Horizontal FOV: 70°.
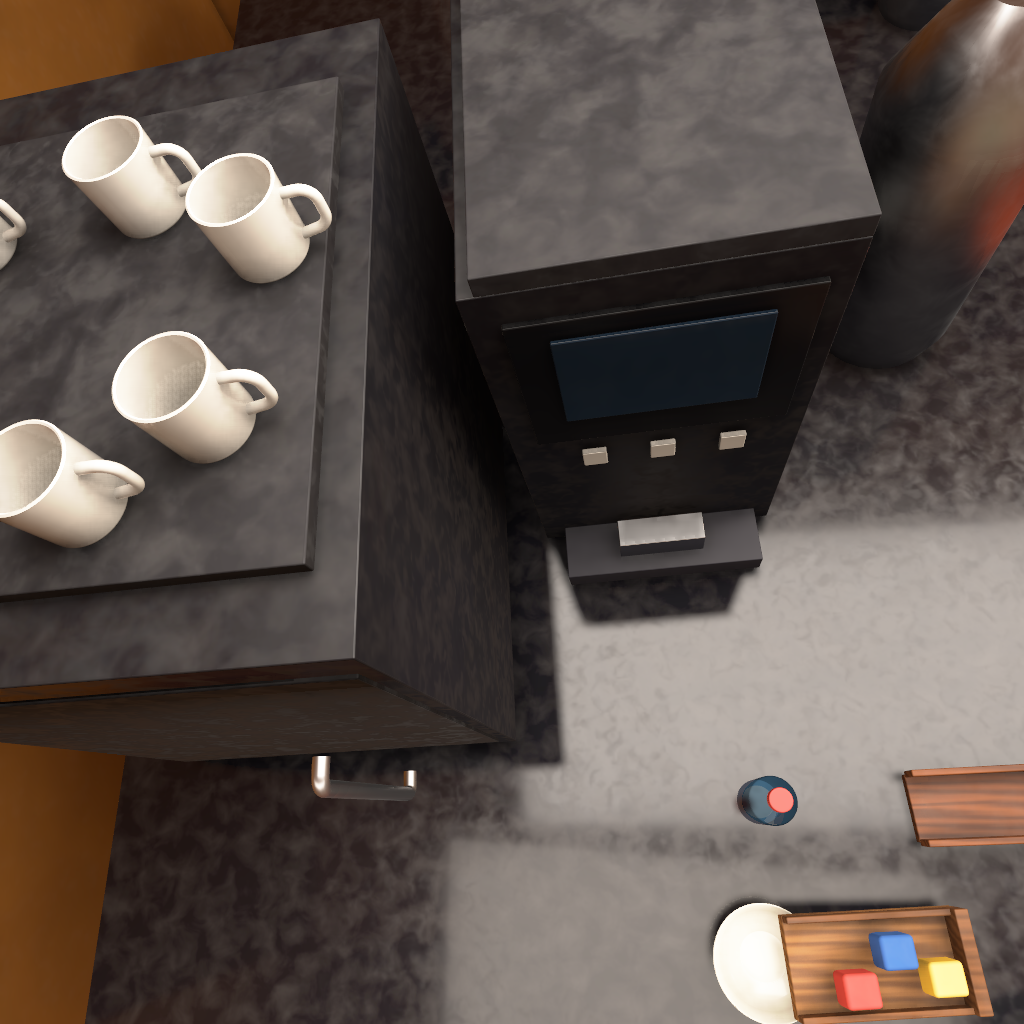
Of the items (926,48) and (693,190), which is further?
(926,48)

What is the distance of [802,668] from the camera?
4.176 feet

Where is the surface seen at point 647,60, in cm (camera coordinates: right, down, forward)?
(15.1, -50.2, 81.3)

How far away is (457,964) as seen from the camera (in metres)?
1.197

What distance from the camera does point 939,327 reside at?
1332mm

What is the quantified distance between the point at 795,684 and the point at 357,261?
99.5 cm

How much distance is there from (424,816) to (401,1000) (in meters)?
0.278

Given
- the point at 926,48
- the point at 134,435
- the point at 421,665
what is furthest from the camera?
the point at 926,48

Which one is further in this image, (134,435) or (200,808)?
(200,808)

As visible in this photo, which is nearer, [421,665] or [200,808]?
[421,665]

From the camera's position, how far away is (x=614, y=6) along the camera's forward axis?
856mm

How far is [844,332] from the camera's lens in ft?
4.547

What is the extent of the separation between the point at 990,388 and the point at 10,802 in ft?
7.953

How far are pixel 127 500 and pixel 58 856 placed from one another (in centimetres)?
181.8

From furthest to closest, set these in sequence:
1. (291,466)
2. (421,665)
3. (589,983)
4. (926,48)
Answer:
(589,983), (926,48), (421,665), (291,466)

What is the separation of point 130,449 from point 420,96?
5.529 ft

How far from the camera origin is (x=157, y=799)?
1.390 m

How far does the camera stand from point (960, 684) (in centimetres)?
122.0

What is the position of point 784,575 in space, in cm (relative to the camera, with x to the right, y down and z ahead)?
(49.9, 11.6, 133.8)

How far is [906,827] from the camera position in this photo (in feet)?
3.796

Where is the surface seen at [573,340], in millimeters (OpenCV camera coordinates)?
(69, -193, 823)

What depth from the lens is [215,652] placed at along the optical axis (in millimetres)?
626

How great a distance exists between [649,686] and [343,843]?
2.009ft
